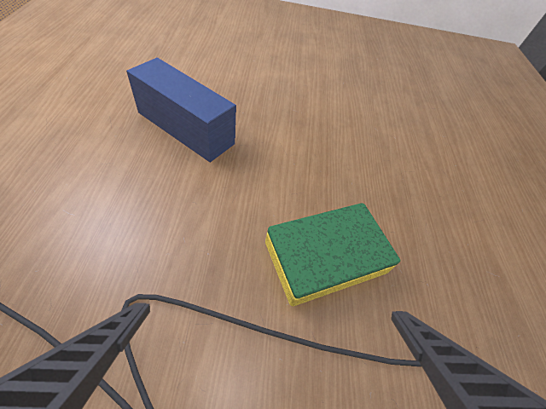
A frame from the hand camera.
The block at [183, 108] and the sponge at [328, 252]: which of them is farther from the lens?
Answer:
The block
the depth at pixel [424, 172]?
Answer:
34.9 centimeters
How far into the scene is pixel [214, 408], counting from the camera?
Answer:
19.3 centimeters
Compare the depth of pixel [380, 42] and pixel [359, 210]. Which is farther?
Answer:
Pixel [380, 42]
